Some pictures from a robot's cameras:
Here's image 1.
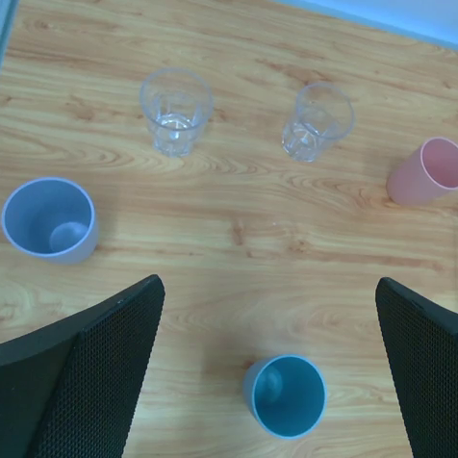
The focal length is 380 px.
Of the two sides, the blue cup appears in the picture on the left.
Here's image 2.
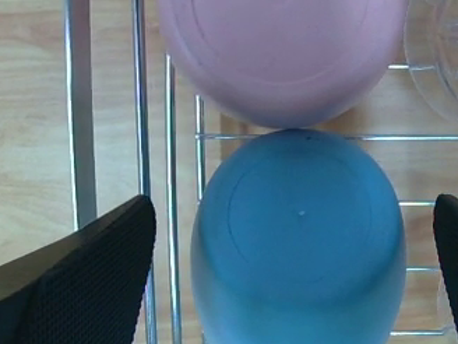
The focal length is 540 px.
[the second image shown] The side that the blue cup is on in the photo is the right.
